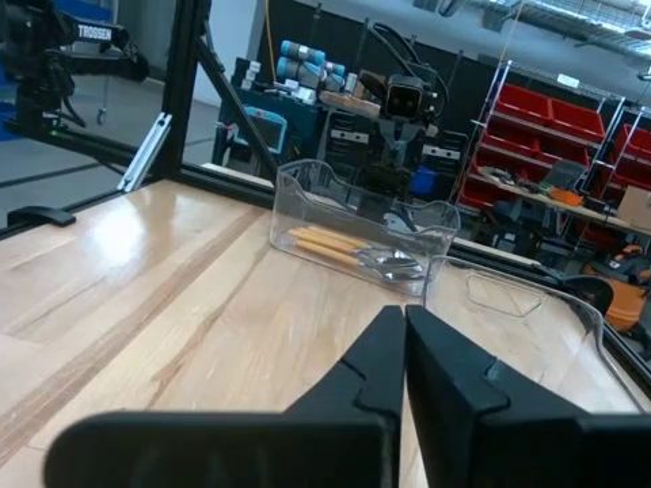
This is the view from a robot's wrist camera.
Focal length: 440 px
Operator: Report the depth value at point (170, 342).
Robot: 368 millimetres
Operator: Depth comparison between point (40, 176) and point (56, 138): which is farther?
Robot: point (40, 176)
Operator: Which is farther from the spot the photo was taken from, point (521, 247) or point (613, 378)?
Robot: point (521, 247)
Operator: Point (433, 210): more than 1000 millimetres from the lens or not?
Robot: no
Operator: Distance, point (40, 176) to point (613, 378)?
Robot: 2734 millimetres
